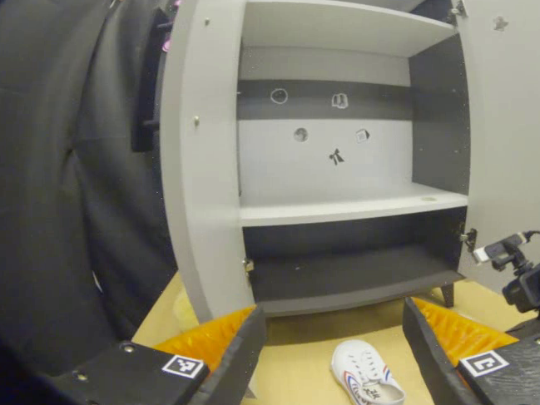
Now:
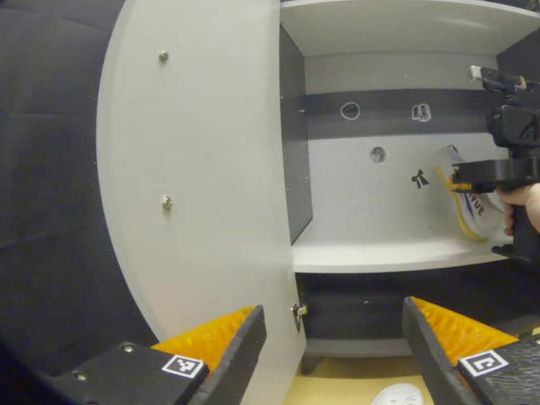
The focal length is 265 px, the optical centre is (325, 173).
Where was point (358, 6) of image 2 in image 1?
[307, 9]
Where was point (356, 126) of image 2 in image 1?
[283, 110]
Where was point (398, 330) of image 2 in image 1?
[330, 287]
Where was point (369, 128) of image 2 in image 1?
[295, 112]
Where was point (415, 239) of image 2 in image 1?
[335, 201]
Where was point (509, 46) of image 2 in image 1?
[421, 50]
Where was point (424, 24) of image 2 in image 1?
[354, 29]
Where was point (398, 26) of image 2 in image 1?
[333, 28]
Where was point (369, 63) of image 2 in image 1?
[300, 57]
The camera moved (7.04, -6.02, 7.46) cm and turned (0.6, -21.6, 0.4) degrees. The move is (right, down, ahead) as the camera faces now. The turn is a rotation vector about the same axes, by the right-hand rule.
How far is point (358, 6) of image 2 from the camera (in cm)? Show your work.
Match in image 1: (307, 9)
Lens distortion: too large to triangulate
Depth by eye ≈ 34.0 cm
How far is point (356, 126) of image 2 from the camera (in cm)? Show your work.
Match in image 1: (283, 110)
Lens distortion: too large to triangulate
Depth by eye ≈ 55.0 cm
